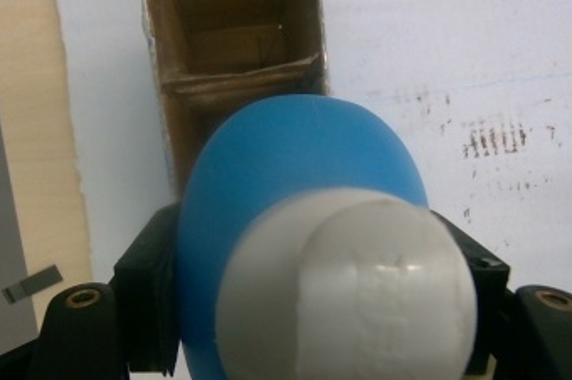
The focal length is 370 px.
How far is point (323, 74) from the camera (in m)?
0.22
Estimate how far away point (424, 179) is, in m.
0.40
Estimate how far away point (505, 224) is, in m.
0.41
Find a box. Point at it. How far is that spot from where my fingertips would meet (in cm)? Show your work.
Where the fingertips would meet: pixel (289, 226), depth ≈ 11.4 cm
Box: pixel (236, 47), depth ≈ 38.0 cm
Ahead = object depth − fingertip depth = 38.0 − 11.4 = 26.6 cm
Right of the fingertips ≈ -3.2 cm
Down from the fingertips ≈ -16.8 cm
Straight-line distance = √(ahead² + right² + down²) = √(26.6² + (-3.2)² + (-16.8)²) = 31.6 cm
